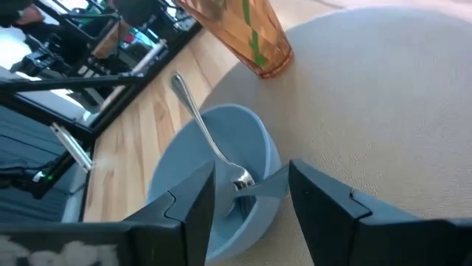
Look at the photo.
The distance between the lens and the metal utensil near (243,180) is 252 mm.
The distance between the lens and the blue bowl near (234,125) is 256 mm.
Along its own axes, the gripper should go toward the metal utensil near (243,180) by 1 mm left and 80 mm down.
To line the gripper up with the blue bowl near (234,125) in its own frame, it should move 10 mm left and 28 mm down.
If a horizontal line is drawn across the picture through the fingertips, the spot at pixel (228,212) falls below it.
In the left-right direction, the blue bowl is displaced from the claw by 10 mm left.
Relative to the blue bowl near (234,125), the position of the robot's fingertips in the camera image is lower.
